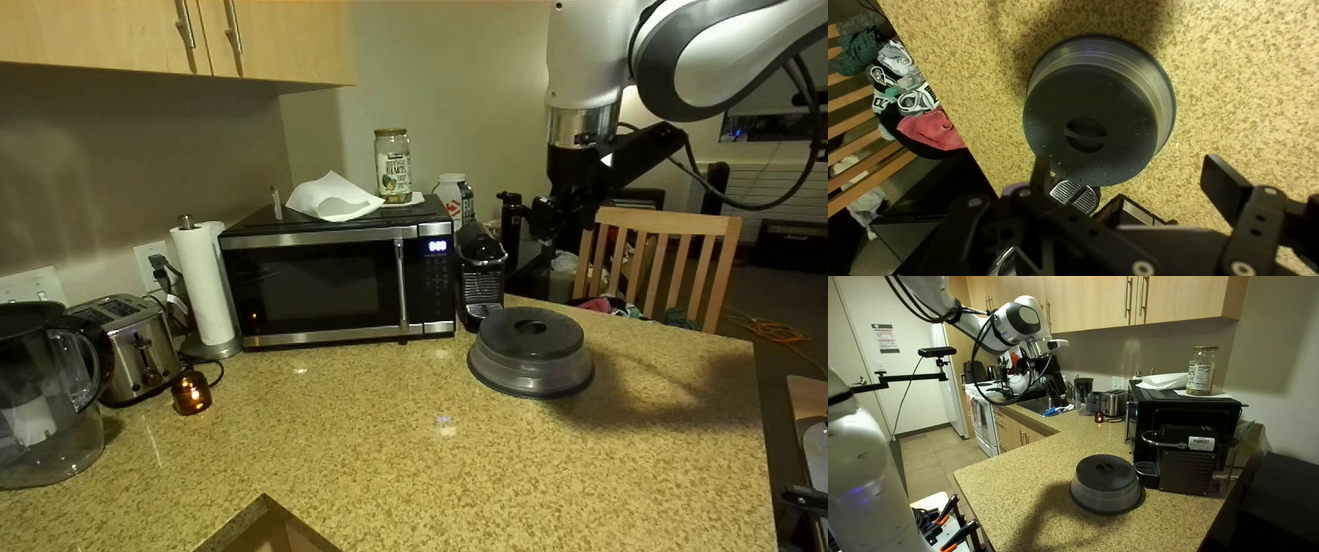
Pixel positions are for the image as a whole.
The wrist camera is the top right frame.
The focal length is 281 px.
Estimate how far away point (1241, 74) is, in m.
0.406
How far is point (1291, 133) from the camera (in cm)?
43.2
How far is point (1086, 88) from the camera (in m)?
0.386
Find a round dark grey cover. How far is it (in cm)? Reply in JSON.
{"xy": [1093, 88], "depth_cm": 38.4}
